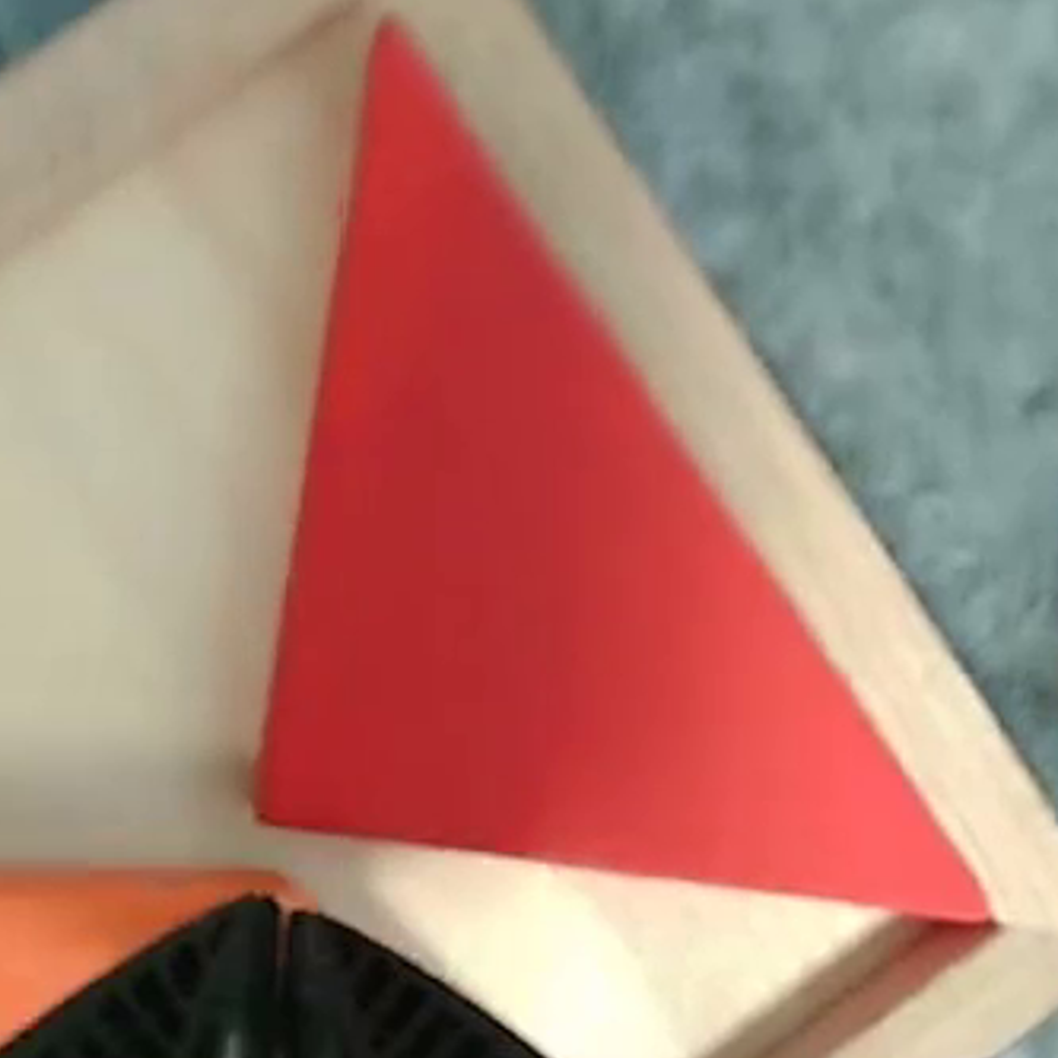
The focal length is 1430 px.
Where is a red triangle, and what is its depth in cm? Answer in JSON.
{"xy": [544, 659], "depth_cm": 12.4}
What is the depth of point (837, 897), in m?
0.129
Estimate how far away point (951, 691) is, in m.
0.129
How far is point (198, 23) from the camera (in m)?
0.117
